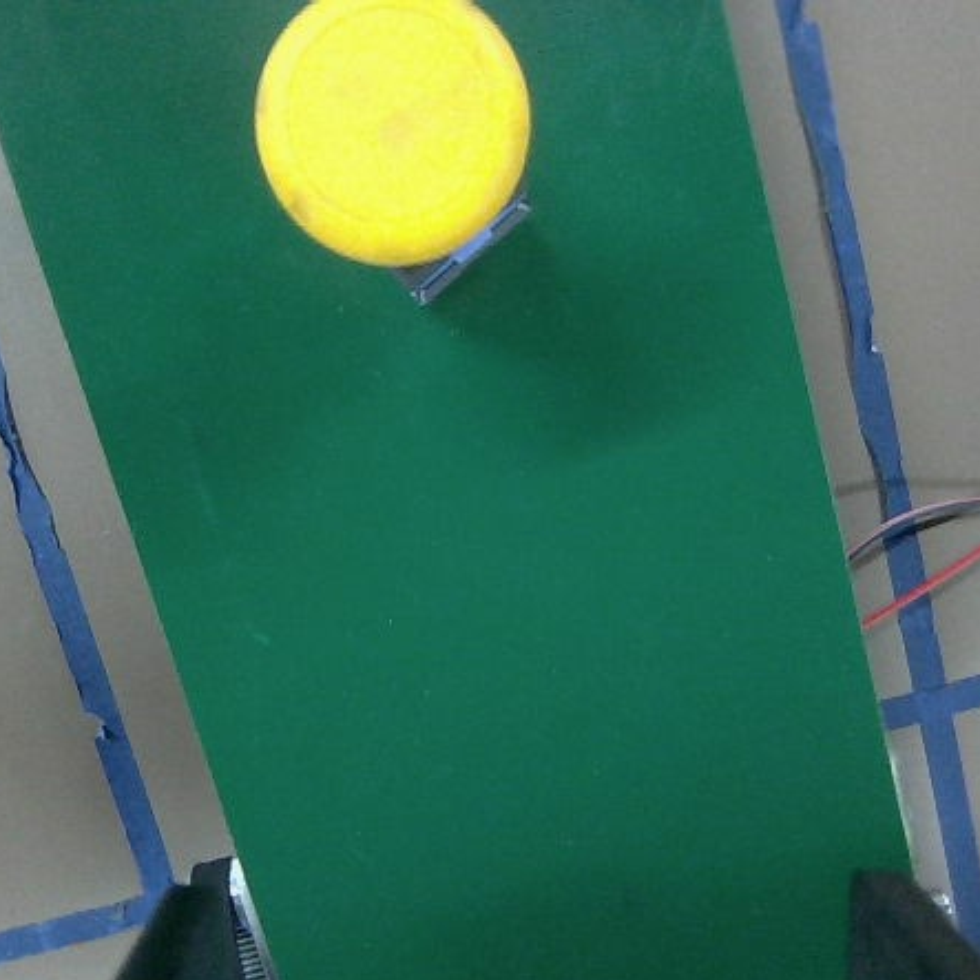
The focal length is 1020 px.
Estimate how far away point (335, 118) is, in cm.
14.3
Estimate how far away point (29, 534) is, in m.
0.291
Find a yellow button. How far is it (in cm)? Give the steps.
Pixel: (392, 100)
Edge pixels: (257, 132), (527, 132)
Apparent size = 527 - 257 = 270 px
Physical size ≈ 3.9 cm
Depth = focal length * physical size / apparent size = 1020 * 3.9 / 270 = 14.7 cm
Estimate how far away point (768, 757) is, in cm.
22.8
